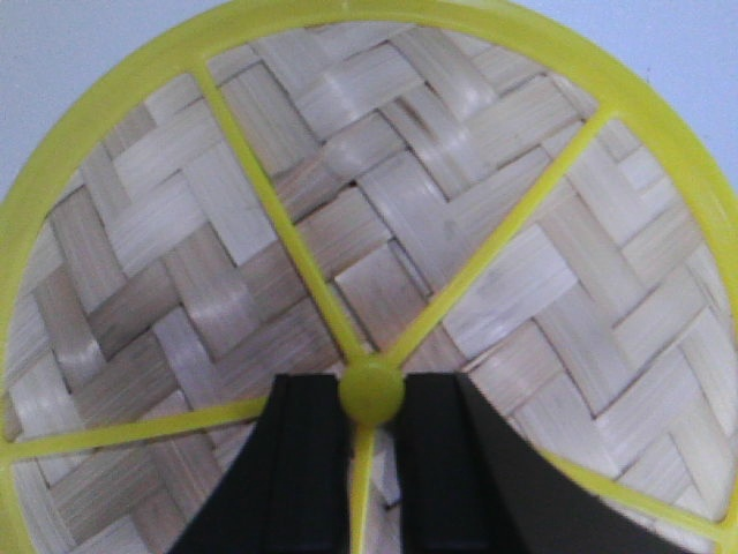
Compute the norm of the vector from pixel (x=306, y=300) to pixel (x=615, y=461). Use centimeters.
Straight line: 7.3 centimeters.
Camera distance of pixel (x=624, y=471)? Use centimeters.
Around 12.0 centimeters.
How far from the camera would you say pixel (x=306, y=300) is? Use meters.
I'd say 0.123 meters.
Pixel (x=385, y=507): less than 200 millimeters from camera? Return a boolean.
True
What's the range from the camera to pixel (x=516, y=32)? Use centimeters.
It's 14.5 centimeters away.
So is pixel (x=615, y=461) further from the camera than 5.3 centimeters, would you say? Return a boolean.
True
